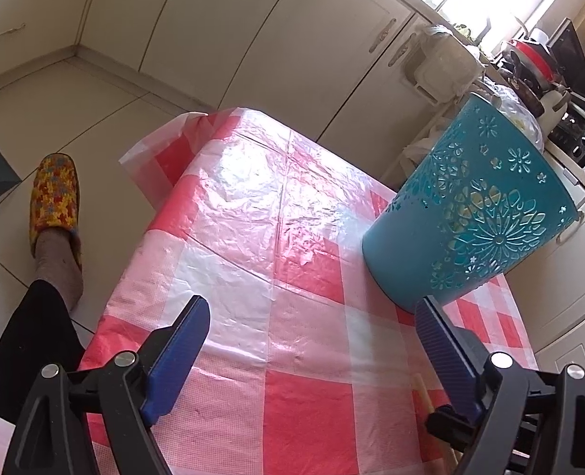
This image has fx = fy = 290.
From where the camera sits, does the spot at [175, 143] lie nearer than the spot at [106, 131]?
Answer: yes
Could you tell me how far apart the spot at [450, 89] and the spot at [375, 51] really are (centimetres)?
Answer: 26.4
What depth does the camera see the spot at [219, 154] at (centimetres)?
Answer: 22.0
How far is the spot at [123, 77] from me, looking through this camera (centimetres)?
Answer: 89.1
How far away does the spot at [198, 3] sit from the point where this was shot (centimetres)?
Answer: 69.8
